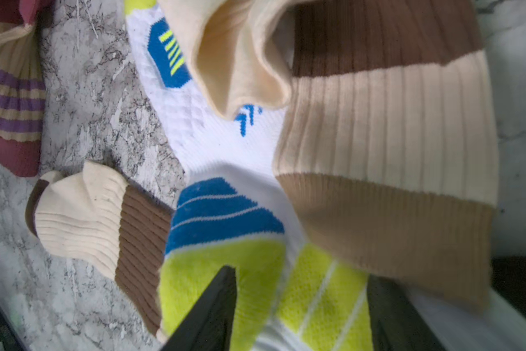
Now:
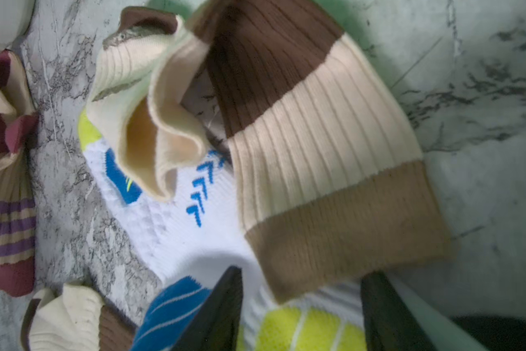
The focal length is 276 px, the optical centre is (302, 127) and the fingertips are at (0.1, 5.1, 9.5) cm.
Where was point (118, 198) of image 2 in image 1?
[157, 78]
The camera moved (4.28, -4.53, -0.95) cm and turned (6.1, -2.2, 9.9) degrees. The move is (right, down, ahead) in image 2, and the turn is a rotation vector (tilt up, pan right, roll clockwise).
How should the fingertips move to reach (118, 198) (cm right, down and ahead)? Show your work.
Match in image 1: (157, 78)
Lens distortion: small, but non-square pixels can throw off triangulation
Estimated depth ~ 17.6 cm
Right of the camera ~ -11.7 cm
Down from the camera ~ 4.3 cm
From the fingertips = (right, down, depth) - fingertips = (-11.7, 4.3, 17.6) - (0.1, 5.1, 9.5) = (-11.8, -0.8, 8.1) cm
Between the fingers? no
